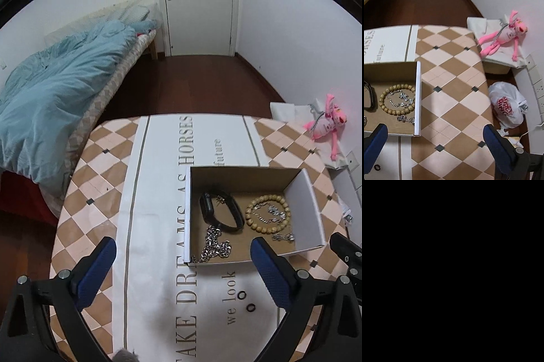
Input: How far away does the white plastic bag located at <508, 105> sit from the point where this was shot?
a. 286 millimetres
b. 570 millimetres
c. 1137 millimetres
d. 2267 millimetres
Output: b
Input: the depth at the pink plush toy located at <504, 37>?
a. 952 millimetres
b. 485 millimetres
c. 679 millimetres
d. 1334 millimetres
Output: c
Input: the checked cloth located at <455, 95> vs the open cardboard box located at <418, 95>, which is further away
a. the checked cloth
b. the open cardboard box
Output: a
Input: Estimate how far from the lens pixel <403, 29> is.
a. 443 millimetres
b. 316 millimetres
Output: b
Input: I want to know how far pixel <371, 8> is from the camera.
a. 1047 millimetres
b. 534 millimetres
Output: a
